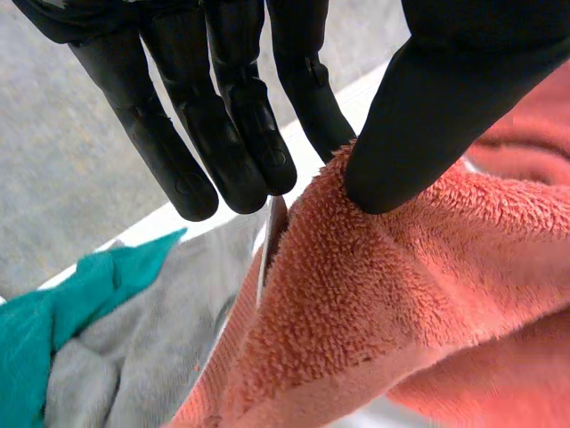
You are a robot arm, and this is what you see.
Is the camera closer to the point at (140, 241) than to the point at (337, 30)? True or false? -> True
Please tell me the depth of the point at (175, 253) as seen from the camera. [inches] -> 19.7 inches
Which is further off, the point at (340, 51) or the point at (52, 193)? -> The point at (340, 51)
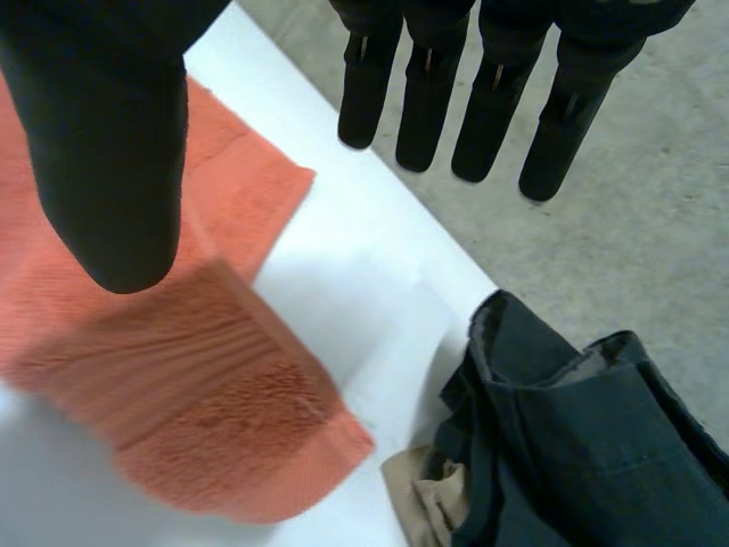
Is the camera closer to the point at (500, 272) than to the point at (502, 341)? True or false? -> False
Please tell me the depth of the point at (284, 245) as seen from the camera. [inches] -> 12.7 inches
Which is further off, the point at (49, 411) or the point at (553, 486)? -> The point at (553, 486)
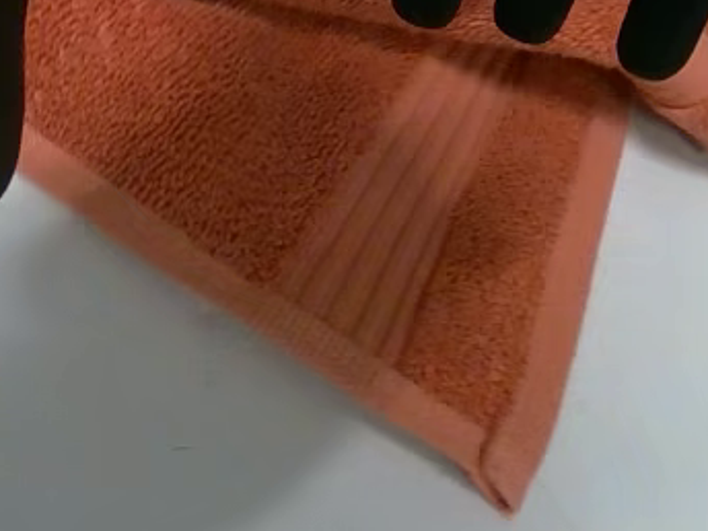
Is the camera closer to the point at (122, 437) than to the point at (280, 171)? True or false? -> True
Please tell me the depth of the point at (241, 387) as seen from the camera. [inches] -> 6.5 inches
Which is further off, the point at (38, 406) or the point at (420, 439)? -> The point at (420, 439)
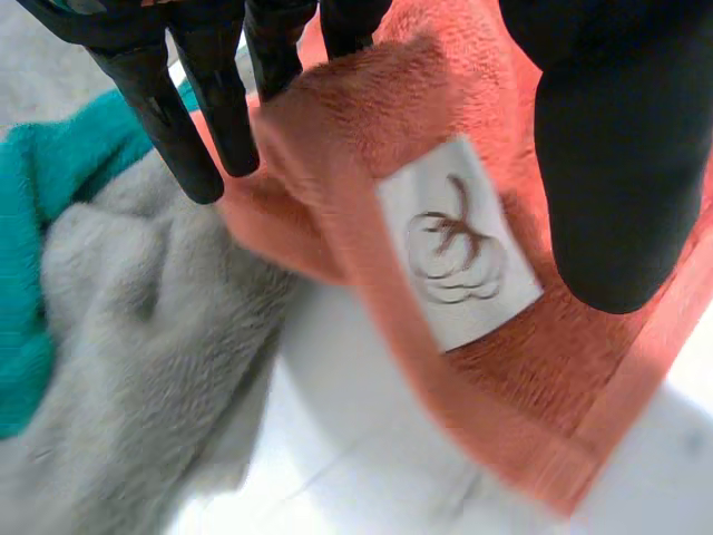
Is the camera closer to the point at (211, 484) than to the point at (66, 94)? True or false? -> True
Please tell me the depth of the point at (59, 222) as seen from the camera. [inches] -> 10.1 inches
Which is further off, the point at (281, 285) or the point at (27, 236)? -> The point at (27, 236)
